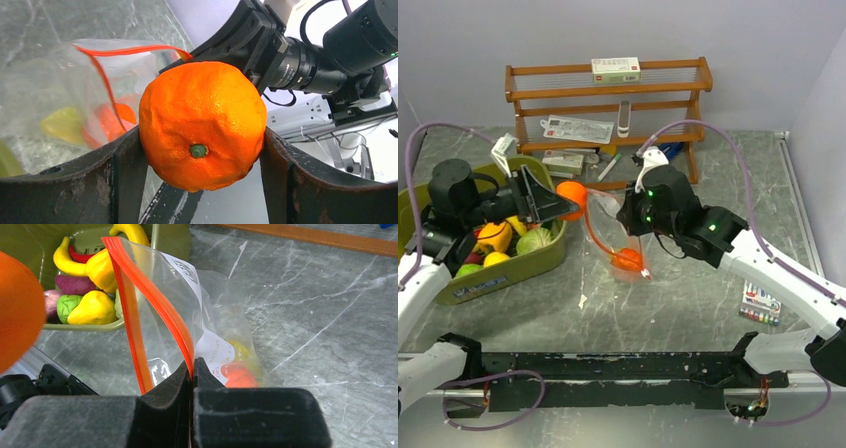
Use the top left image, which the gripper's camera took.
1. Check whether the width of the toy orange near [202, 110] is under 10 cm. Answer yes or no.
yes
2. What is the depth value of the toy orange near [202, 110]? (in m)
The depth is 0.101 m.
